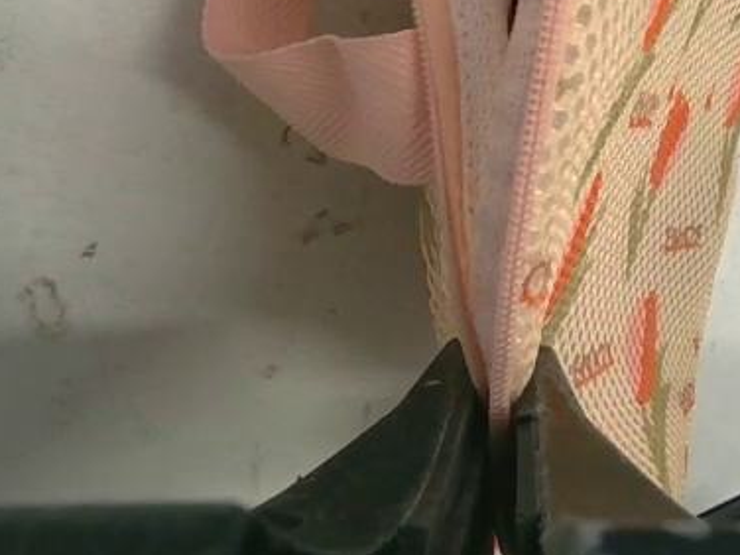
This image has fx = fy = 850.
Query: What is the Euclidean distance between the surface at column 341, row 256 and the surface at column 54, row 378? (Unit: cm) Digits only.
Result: 6.5
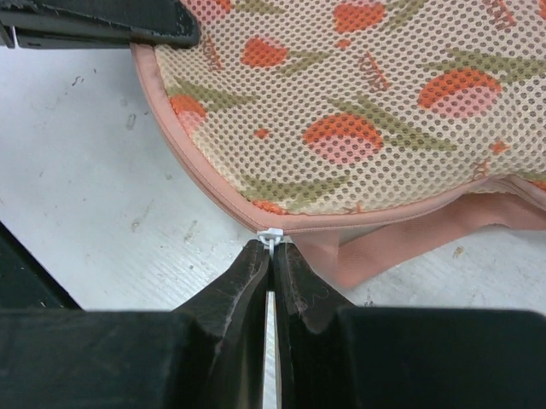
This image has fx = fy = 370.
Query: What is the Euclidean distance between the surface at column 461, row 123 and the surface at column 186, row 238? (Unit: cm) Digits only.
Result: 15.5
